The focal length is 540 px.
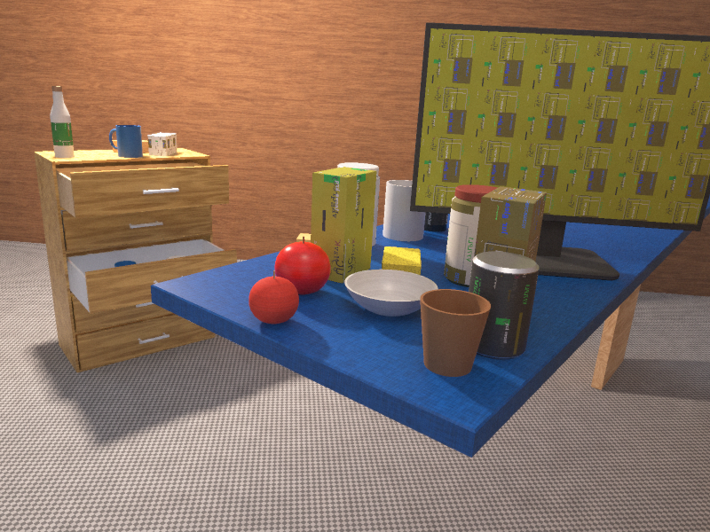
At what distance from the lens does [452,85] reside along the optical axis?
0.92 metres

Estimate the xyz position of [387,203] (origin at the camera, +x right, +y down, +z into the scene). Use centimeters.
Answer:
(6.5, -12.6, 109.5)

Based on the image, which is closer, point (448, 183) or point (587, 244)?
point (448, 183)

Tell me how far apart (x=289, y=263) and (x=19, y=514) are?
1.13m

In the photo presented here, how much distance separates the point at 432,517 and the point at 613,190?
938 millimetres

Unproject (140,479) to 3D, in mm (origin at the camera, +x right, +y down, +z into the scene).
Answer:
(-584, 581, 1478)

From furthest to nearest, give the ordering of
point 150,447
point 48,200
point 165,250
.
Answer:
1. point 165,250
2. point 48,200
3. point 150,447

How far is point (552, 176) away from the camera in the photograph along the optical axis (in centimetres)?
95.3

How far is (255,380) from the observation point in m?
2.00

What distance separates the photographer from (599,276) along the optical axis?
0.92 metres

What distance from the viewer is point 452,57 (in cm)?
90.8

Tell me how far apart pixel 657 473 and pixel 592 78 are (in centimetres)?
127.8

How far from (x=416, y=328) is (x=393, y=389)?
15.7cm

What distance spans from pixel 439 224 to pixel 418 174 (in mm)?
229

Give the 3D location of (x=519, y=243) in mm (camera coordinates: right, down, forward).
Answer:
(199, -27, 655)

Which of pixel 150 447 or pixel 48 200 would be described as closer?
pixel 150 447

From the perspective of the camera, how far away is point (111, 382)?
1935 mm

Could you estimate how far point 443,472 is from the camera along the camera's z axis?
157.2cm

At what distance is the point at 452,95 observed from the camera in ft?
3.04

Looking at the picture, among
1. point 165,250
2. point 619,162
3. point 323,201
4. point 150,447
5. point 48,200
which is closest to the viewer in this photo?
point 323,201

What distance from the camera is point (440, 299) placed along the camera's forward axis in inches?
24.11

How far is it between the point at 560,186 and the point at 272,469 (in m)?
1.10
